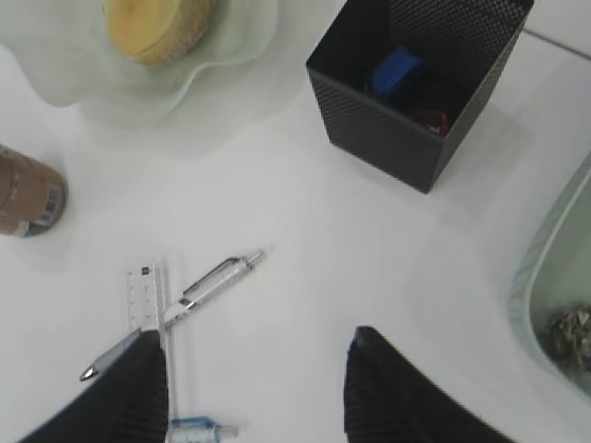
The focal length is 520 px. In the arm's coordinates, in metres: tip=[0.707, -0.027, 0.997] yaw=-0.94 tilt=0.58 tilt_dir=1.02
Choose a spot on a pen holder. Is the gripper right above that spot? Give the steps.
Pen holder: pixel (463, 39)
Spot straight below the gripper: (327, 308)
Error right in the image ≈ 0.078 m
Error up in the image ≈ 0.140 m
Image right, in the arm's axes = (cos(yaw), sin(yaw)) = (cos(-0.94), sin(-0.94)) = (0.590, -0.808)
Image up, in the arm's axes = (-sin(yaw), cos(yaw)) = (0.808, 0.590)
Move = error right · image right + error up · image up = 0.078 · (0.590, -0.808) + 0.140 · (0.808, 0.590) = (0.159, 0.020) m
Goal = tip + move = (0.707, -0.027) + (0.159, 0.020) = (0.866, -0.007) m
Length of the move = √(0.159² + 0.020²) = 0.160 m
Lined up (within 0.02 m)? 0.160 ≥ 0.02, so no
